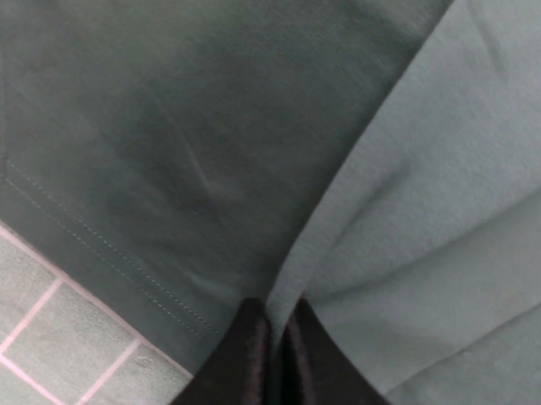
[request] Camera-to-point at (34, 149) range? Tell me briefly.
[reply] The point at (34, 149) is at a depth of 18.3 centimetres.
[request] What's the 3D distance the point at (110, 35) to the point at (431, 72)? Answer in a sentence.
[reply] The real-world distance between the point at (110, 35) and the point at (431, 72) is approximately 10.8 centimetres.
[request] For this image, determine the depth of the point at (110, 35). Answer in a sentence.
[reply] From the viewpoint of this photo, the point at (110, 35) is 17.2 centimetres away.
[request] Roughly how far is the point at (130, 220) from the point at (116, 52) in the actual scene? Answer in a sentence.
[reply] From the point at (130, 220) to the point at (116, 52) it is 6.0 centimetres.
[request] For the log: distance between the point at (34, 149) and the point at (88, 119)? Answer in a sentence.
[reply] As the crow flies, the point at (34, 149) to the point at (88, 119) is 2.3 centimetres.
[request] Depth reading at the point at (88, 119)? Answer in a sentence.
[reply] The camera is separated from the point at (88, 119) by 18.0 centimetres.
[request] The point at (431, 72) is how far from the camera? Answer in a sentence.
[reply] The point at (431, 72) appears at a camera distance of 16.8 centimetres.
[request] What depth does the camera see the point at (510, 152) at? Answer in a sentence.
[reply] The distance from the camera to the point at (510, 152) comes out to 16.8 centimetres.
